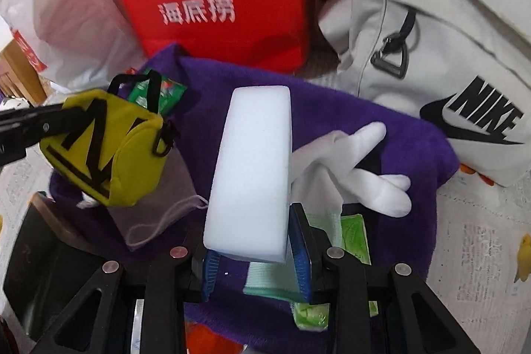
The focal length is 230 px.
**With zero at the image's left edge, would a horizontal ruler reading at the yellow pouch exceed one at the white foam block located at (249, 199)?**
no

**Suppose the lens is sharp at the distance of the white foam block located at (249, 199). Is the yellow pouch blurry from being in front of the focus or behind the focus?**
behind the focus

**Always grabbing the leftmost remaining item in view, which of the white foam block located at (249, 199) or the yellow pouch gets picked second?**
the white foam block

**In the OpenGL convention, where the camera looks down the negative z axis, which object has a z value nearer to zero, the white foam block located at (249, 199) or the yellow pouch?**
the white foam block

